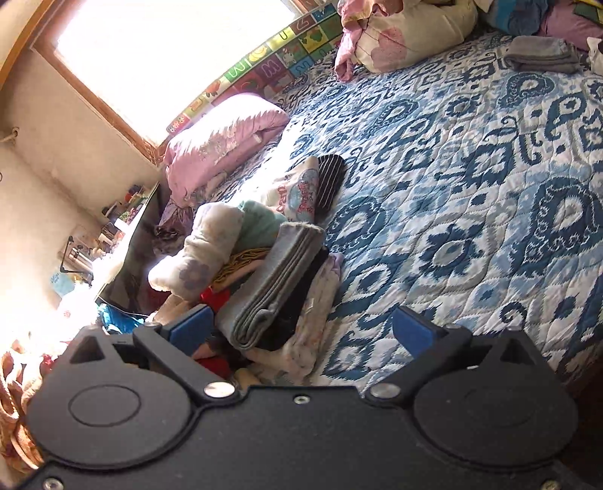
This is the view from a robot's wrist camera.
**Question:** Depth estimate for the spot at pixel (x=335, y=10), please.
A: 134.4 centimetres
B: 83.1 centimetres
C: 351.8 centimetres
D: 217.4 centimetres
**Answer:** A: 134.4 centimetres

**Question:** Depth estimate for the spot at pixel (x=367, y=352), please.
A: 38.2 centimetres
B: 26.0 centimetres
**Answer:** A: 38.2 centimetres

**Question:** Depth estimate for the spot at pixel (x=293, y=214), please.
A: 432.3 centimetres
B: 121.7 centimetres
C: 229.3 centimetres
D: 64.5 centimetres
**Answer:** D: 64.5 centimetres

